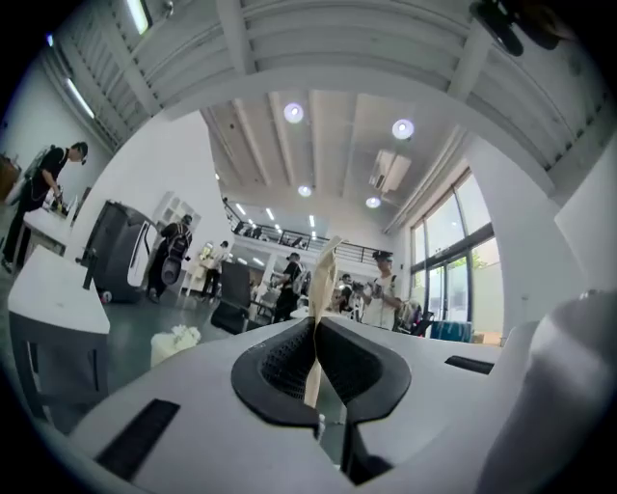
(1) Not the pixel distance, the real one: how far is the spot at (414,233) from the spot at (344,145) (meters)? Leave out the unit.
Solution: 4.32
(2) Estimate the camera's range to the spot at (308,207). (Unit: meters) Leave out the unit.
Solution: 6.86
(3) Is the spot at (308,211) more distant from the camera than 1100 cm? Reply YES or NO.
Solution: NO.
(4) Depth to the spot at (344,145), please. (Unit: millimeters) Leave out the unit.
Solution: 4430
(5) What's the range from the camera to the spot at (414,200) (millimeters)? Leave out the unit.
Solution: 4231
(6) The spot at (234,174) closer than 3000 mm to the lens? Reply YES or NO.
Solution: NO.
